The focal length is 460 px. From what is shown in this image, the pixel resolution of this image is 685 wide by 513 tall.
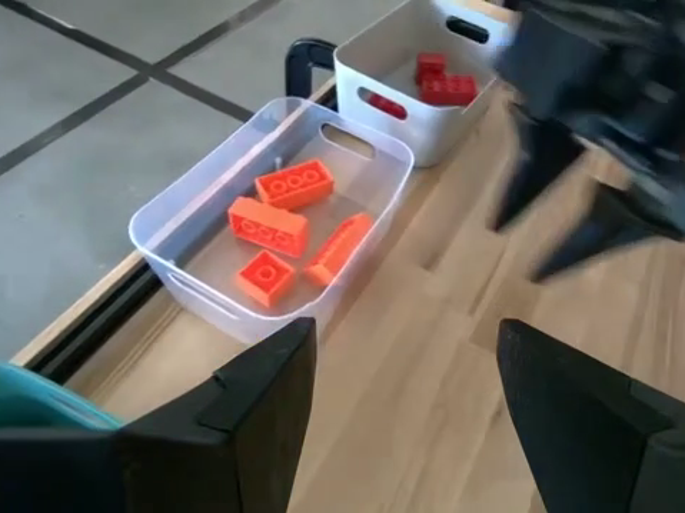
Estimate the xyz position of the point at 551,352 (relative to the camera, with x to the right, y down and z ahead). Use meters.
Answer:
(0.039, 0.018, 0.084)

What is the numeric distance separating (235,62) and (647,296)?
6.409ft

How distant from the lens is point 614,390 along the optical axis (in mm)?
69

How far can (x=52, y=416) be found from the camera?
303 mm

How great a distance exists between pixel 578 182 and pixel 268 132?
330 millimetres

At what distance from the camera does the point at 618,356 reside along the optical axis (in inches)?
14.39

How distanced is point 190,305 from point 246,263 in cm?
5.9

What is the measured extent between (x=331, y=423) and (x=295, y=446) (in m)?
0.256

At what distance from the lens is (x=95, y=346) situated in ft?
1.156

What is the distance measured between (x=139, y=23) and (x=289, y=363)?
2.476 metres

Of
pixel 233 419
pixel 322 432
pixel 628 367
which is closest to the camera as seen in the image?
pixel 233 419

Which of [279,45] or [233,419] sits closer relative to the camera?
[233,419]

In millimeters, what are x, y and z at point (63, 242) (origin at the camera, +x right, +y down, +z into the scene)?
(-812, -41, 1401)

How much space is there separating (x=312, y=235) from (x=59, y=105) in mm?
1767

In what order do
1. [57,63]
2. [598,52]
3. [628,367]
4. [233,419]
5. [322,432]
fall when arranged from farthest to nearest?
[57,63] → [628,367] → [322,432] → [598,52] → [233,419]

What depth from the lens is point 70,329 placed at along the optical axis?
0.346 m

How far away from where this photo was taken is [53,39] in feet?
6.617

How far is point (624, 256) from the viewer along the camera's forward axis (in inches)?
16.88

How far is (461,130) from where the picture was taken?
0.488 m

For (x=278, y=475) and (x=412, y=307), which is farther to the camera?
(x=412, y=307)

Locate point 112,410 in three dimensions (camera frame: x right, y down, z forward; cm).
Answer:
(-15.9, 10.7, 32.8)

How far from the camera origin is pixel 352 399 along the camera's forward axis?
1.110 ft
